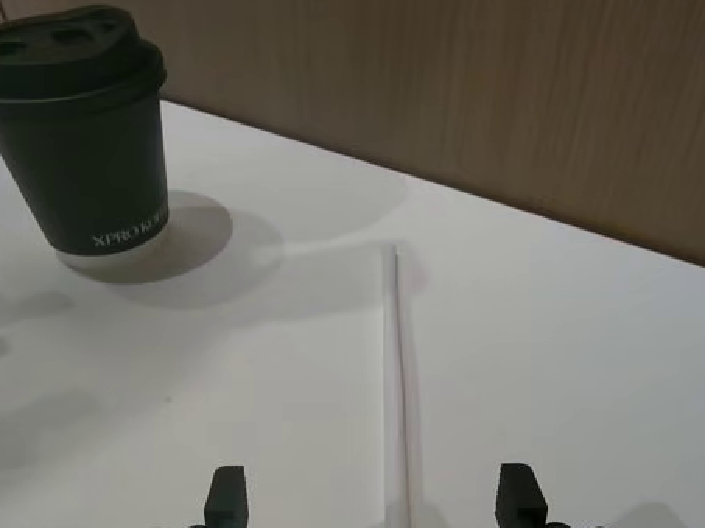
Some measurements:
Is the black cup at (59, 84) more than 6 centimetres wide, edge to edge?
Yes

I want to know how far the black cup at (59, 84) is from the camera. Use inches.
9.7 inches

